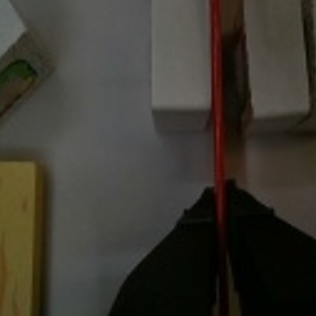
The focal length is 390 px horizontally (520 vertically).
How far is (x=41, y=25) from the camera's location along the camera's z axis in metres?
0.170

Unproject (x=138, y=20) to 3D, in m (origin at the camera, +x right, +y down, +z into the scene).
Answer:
(-0.008, -0.044, 0.170)

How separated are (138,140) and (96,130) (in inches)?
0.70

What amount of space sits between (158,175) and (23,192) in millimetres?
52

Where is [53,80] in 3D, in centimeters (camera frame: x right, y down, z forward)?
(-4.3, -2.4, 17.0)

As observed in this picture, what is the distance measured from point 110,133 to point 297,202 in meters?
0.083

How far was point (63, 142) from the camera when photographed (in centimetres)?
16.8

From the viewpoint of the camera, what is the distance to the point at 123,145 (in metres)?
0.168

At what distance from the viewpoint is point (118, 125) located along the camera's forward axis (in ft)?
0.552

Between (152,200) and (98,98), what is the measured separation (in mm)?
40

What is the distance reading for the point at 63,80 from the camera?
0.169 meters

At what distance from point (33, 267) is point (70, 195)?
26mm

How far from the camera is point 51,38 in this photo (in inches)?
6.70

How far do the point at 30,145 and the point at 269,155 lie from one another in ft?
0.329

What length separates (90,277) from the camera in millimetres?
166

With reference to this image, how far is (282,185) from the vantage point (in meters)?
0.165

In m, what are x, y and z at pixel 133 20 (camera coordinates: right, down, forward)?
(-0.010, -0.044, 0.170)

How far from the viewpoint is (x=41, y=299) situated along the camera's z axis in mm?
165
